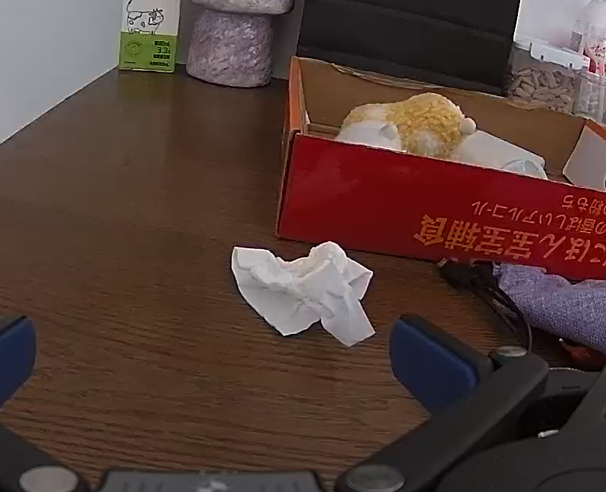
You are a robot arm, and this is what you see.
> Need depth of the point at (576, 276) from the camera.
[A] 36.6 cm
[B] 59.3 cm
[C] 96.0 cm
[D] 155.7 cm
[A] 36.6 cm
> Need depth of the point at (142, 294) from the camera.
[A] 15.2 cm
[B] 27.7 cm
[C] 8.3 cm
[B] 27.7 cm
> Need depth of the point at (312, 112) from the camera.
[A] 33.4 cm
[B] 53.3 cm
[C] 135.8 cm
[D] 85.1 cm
[B] 53.3 cm
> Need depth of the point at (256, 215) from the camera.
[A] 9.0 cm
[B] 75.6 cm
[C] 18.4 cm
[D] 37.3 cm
[D] 37.3 cm
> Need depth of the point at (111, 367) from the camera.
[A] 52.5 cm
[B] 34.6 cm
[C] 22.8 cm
[C] 22.8 cm
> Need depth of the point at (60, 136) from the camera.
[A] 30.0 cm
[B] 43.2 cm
[B] 43.2 cm
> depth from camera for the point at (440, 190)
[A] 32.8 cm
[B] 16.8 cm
[A] 32.8 cm
